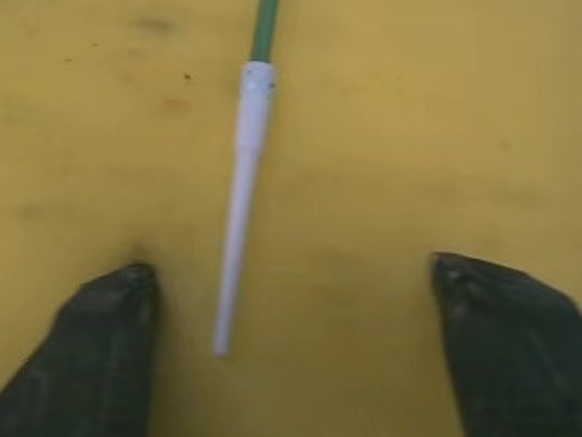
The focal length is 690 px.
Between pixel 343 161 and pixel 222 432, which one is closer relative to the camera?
pixel 222 432

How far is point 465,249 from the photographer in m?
0.111

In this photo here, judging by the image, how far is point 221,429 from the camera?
0.292 feet

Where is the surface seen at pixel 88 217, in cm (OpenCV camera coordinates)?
(-3.0, 0.0, 9.9)

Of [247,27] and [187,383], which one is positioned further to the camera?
[247,27]

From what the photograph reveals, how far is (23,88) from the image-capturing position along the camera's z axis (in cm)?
10.1

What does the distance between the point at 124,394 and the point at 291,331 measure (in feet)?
0.102

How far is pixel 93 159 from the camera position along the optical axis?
10.1 cm

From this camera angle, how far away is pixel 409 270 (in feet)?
0.354

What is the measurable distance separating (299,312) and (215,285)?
0.013 metres

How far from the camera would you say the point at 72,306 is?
78 mm

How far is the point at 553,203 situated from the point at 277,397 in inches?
2.30

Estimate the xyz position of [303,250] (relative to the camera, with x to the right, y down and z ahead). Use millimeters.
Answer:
(1, 5, 104)

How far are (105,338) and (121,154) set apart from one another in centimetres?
3.6

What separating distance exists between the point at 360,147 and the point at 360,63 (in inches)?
0.59

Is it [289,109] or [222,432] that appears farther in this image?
[289,109]

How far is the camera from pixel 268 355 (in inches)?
3.72

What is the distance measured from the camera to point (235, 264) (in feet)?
0.332

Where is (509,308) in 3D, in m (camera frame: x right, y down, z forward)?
(0.025, 0.010, 0.082)

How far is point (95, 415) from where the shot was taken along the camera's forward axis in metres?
0.065

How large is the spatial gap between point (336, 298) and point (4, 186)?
0.051m
